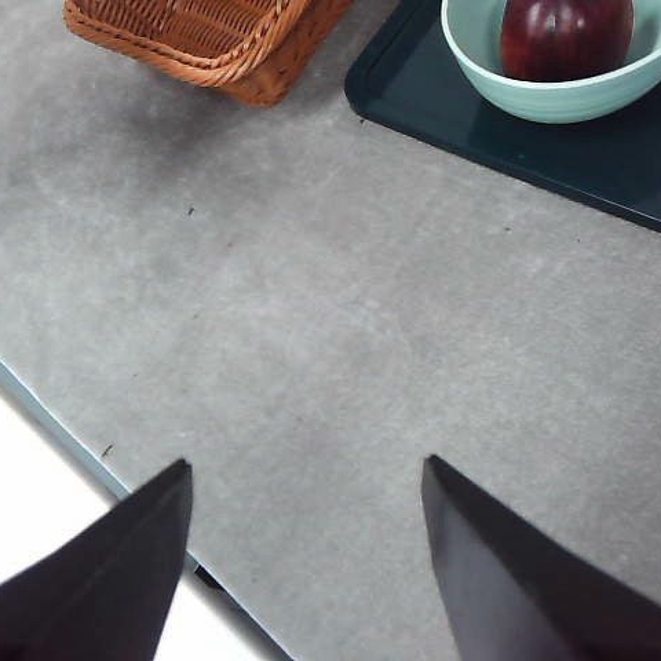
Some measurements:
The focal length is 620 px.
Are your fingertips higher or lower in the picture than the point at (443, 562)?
higher

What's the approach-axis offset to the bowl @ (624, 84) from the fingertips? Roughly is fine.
19 cm

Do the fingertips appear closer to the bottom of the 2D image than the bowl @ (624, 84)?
yes

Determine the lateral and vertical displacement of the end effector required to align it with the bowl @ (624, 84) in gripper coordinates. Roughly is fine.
right 14 cm, up 7 cm

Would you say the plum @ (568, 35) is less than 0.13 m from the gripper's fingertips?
no

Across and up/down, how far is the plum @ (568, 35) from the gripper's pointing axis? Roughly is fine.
right 12 cm, up 9 cm

